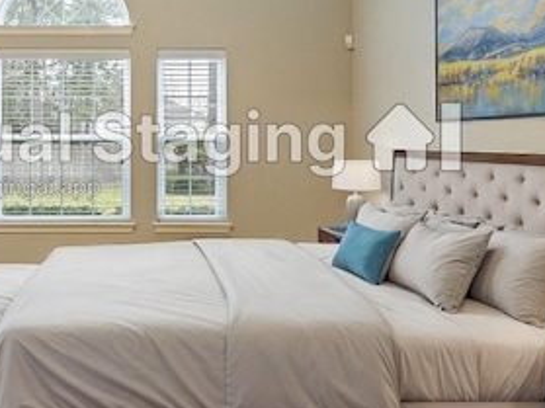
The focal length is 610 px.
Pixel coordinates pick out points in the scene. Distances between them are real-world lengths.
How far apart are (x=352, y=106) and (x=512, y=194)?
2.36 m

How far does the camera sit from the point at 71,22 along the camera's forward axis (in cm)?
489

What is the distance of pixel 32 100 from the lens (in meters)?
4.91

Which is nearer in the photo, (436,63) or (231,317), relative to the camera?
(231,317)

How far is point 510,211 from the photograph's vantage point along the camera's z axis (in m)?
3.23

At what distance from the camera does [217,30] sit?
509cm

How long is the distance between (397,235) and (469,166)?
66 centimetres

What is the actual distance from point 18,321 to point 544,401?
6.42 ft

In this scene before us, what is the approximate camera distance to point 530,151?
10.4 ft

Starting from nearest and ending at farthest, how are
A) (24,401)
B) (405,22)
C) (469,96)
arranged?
(24,401), (469,96), (405,22)

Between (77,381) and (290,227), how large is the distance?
3.35 m

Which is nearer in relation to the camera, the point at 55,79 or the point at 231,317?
the point at 231,317

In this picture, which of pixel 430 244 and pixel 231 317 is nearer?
pixel 231 317

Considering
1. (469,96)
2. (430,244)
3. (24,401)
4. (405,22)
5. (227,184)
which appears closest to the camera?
(24,401)

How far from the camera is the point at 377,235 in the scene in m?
3.30

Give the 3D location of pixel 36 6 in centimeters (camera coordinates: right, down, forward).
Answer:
(-201, -168, 485)

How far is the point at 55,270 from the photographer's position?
9.88 feet

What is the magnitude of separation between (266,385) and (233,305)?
1.13ft

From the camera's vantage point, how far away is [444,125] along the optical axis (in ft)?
12.9

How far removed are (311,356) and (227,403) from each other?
0.34 metres

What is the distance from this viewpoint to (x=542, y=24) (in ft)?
9.90

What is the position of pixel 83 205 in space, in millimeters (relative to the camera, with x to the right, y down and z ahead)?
(-1639, 20, 5118)

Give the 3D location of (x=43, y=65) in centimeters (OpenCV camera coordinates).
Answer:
(-194, -118, 490)
